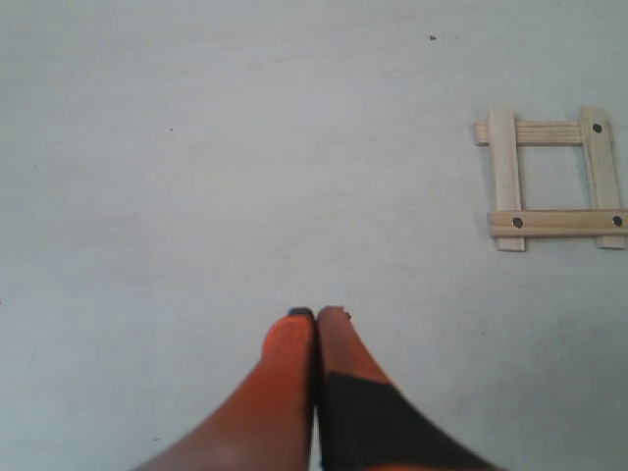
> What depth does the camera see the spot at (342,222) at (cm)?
I'd say 33.6 cm.
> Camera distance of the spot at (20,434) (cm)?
Maybe 26.8 cm.
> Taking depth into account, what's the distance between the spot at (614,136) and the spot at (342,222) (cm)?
It's about 23.3 cm.
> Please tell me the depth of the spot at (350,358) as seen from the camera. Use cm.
I'd say 9.0 cm.
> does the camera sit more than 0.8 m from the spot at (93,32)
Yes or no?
no
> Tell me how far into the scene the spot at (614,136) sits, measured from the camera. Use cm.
38.6 cm from the camera.
